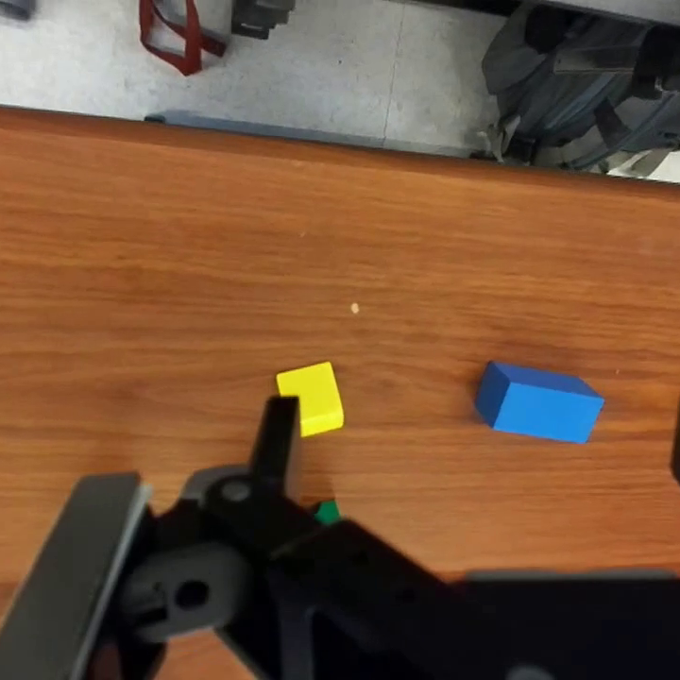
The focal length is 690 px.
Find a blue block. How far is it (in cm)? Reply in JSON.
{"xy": [536, 402], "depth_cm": 38.0}
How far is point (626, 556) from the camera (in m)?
0.477
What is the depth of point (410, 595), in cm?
8.4
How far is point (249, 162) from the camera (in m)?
0.326
